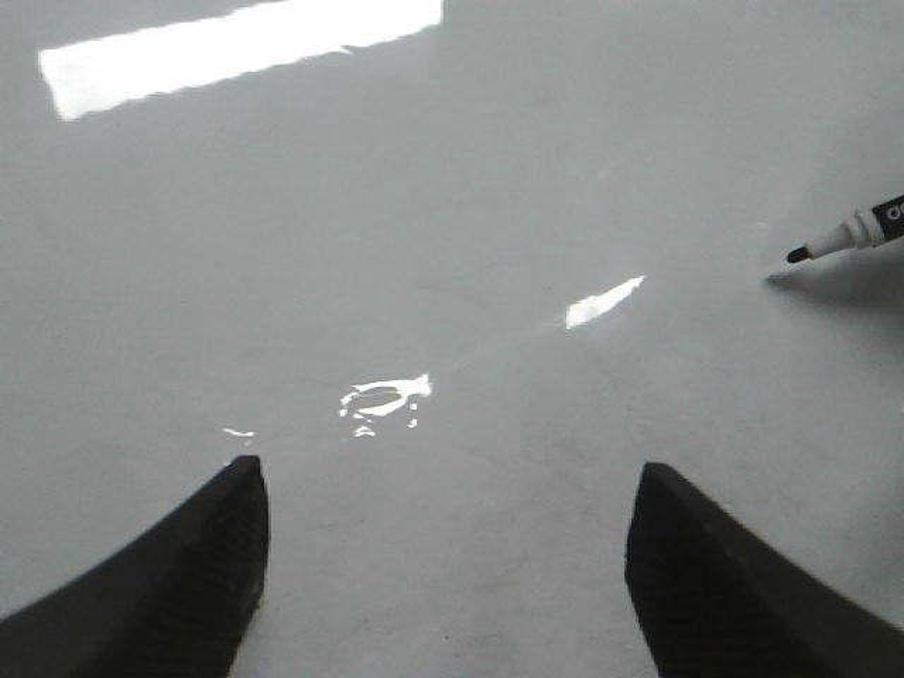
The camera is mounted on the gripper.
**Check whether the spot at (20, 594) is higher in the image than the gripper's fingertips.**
no

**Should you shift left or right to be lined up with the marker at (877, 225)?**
right

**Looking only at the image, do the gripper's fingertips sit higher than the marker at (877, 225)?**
no

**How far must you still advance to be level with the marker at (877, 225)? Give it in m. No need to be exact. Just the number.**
0.15

